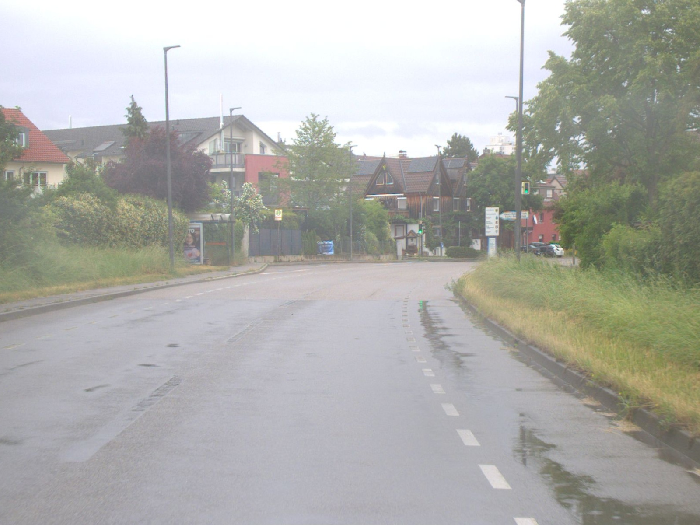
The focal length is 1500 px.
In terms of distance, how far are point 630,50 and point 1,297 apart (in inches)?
1115

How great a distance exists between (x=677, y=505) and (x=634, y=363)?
6690 millimetres

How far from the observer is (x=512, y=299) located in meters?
30.9

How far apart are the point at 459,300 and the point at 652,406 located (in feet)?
86.9

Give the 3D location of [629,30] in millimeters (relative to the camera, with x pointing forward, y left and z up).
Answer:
(54783, -10181, 8382)

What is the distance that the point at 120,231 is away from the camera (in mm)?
58260

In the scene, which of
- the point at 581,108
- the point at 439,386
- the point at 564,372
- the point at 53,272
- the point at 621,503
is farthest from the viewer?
the point at 581,108

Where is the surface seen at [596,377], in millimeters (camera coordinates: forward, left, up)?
(15567, -2551, -1181)

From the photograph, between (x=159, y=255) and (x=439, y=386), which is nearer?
(x=439, y=386)

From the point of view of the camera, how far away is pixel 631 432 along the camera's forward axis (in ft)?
40.8

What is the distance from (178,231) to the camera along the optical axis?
6763 centimetres

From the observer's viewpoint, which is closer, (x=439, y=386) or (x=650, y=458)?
(x=650, y=458)

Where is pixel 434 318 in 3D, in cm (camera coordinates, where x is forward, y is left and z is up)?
(2980, -168, -110)

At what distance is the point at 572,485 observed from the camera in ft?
30.9

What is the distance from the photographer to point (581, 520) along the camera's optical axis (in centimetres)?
837

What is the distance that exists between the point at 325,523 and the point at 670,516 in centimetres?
200

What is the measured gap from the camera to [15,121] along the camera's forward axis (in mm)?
43404

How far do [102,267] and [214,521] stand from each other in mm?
36295

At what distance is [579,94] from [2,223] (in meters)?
22.1

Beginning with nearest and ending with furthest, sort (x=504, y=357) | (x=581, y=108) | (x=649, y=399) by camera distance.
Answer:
(x=649, y=399)
(x=504, y=357)
(x=581, y=108)

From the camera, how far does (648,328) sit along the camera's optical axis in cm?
1763

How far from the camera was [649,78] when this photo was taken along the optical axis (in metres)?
50.2

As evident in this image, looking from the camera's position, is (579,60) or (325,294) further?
(579,60)
